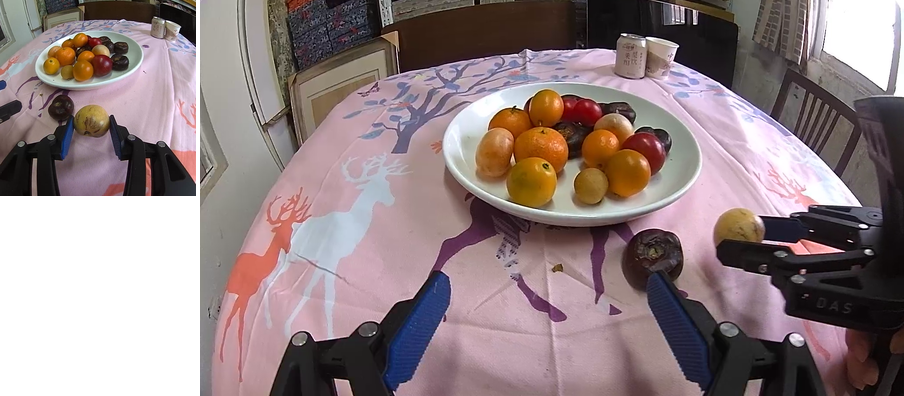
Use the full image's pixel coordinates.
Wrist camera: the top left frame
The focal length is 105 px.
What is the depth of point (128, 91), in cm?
17.6
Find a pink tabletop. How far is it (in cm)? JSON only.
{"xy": [150, 94], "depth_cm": 16.4}
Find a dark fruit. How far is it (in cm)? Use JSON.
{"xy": [60, 107], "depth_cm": 14.8}
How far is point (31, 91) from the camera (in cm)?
20.7
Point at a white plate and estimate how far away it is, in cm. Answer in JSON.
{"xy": [135, 64], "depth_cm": 17.7}
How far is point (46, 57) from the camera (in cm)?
25.5
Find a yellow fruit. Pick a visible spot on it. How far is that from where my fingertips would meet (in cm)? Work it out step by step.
Where the fingertips would meet: pixel (92, 120), depth ~ 12.9 cm
Yellow fruit: pixel (92, 121), depth ~ 9.9 cm
Ahead = object depth - fingertip depth = 9.9 - 12.9 = -3.0 cm
Right of the fingertips ~ -0.1 cm
Down from the fingertips ~ -0.8 cm
Distance = sqrt(ahead**2 + right**2 + down**2) = sqrt((-3.0)**2 + (-0.1)**2 + (-0.8)**2) = 3.1 cm
